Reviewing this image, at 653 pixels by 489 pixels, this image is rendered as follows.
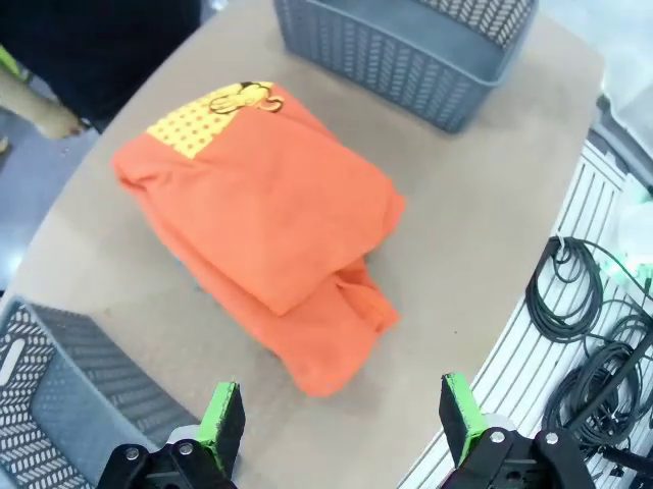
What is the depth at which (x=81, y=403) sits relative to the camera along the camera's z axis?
375 mm

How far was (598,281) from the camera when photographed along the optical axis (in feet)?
1.728

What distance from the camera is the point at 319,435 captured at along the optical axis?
37.0 cm

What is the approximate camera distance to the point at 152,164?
0.987 feet

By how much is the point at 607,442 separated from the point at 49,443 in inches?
34.98

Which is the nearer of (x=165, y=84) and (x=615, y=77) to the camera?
(x=165, y=84)

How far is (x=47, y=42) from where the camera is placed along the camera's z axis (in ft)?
1.139

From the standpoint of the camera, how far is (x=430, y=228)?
1.362 ft

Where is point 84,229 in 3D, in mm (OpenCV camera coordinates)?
(-320, -19, 421)

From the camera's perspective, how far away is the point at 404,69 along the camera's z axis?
1.228 feet

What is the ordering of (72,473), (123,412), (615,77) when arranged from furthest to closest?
(615,77) > (72,473) > (123,412)

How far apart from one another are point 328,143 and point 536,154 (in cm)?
30.1

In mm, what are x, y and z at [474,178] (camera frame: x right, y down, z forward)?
(185, -81, 427)

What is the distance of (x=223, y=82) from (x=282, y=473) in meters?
0.499

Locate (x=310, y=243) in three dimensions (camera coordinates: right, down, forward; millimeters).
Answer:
(-12, 0, 310)

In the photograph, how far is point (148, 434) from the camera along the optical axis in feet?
0.899

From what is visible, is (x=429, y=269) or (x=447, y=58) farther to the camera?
(x=447, y=58)

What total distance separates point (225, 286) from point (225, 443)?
0.219 meters

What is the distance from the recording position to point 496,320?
394 millimetres

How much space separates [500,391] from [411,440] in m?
0.233

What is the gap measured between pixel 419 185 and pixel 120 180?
0.327 meters

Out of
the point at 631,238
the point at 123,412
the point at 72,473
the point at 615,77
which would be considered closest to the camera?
the point at 123,412

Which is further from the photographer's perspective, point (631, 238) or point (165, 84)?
point (631, 238)
